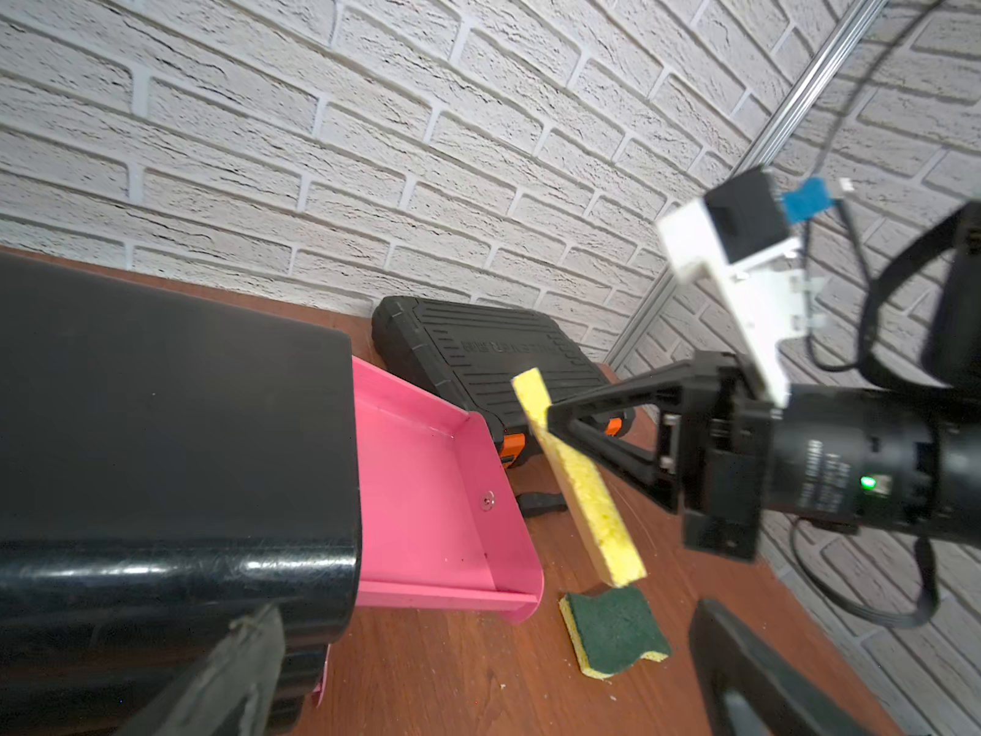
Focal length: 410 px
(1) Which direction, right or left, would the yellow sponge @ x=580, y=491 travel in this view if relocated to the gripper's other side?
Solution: left
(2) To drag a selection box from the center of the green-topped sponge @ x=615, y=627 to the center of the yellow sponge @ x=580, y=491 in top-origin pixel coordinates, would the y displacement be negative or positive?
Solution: negative
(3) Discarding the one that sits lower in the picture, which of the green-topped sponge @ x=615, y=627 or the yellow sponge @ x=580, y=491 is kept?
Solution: the yellow sponge
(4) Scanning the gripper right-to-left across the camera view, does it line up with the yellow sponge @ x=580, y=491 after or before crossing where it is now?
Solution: before
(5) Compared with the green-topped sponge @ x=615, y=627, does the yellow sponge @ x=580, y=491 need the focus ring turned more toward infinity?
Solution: no
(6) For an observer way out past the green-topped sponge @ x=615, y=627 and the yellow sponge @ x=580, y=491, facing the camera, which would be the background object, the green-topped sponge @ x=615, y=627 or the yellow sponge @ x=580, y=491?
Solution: the yellow sponge
